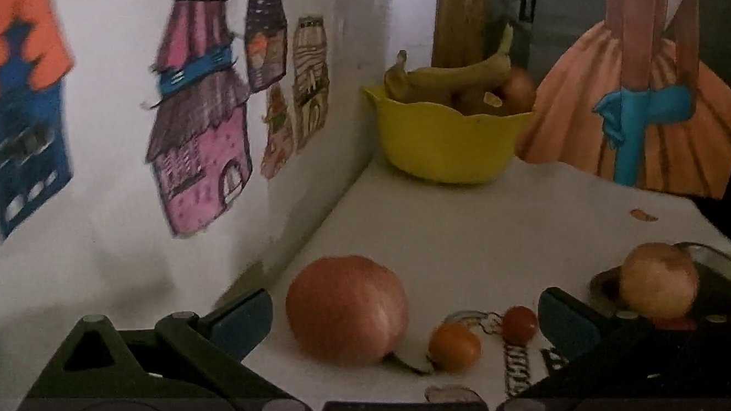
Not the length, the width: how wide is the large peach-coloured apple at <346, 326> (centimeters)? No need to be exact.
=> 6 cm
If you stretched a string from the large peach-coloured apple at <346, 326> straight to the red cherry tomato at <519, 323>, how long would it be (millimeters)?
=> 110 mm
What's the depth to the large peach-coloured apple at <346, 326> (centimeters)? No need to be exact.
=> 20 cm
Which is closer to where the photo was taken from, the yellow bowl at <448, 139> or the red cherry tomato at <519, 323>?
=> The red cherry tomato
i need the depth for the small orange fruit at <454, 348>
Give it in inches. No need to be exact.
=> 8 in
